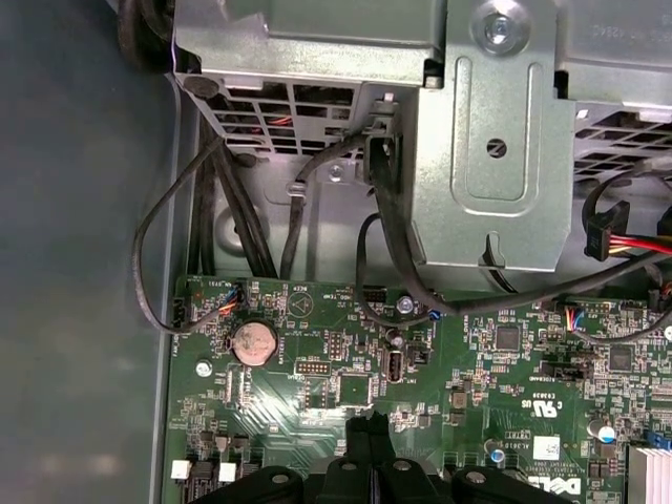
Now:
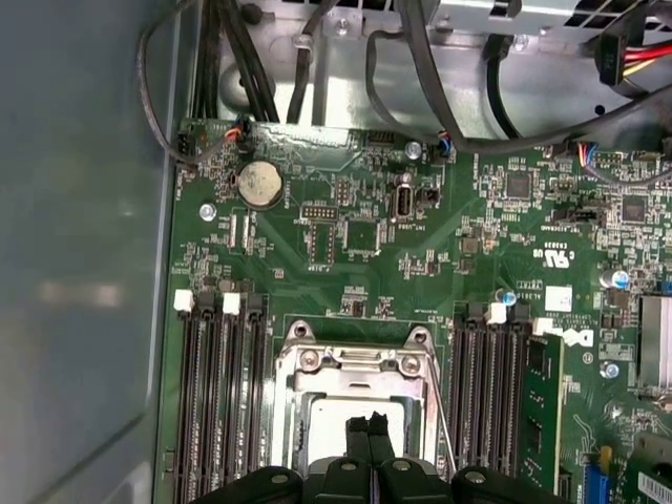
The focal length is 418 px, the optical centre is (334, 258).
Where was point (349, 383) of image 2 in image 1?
out of view
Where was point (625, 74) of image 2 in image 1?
[610, 252]
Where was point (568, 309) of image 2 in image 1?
[556, 457]
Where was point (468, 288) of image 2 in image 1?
[458, 439]
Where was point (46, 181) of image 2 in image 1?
[45, 452]
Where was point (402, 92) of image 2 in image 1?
hidden
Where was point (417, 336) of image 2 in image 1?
hidden
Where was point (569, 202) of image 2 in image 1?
[558, 352]
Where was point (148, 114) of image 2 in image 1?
[144, 309]
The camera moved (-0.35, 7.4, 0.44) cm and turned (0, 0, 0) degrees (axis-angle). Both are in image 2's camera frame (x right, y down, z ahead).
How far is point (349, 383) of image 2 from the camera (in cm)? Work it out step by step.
Match in image 1: out of view, so can't triangulate
Depth by eye ≈ 18.6 cm
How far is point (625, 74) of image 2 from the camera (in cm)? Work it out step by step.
Match in image 1: (610, 252)
Lens distortion: small
Without the rotation = (610, 252) rotated by (0, 0, 0) degrees = (610, 252)
Parallax in y = 252 − 74 = 178 px
Pixels from centre = 252 − 258 = -6 px
Depth = (focal length × move down − pixels from centre × move ahead) / parallax = (418 × 7.4 − (-6) × 0.44) / 178 = (3093.2 − (-2.64)) / 178 = 3095.84 / 178 = 17.4 cm
